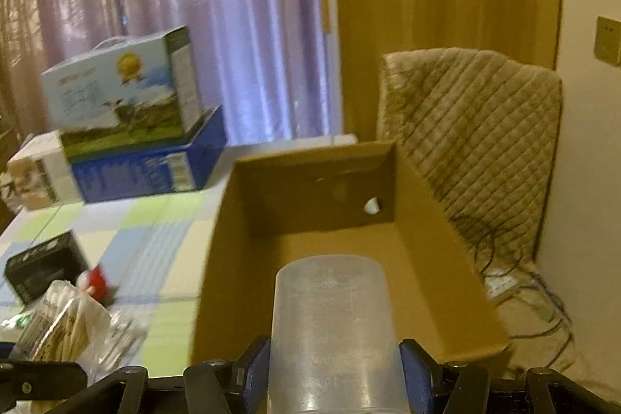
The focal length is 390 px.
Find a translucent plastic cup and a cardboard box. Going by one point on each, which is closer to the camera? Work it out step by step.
Translucent plastic cup: at (335, 373), depth ≈ 11.9 cm
Cardboard box: at (40, 172), depth ≈ 63.0 cm
Comparison: 11.9 < 63.0
Answer: translucent plastic cup
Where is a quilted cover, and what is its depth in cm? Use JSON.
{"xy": [475, 119], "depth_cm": 75.0}
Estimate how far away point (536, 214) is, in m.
0.871
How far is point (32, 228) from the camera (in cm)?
62.8
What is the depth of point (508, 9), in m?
0.644
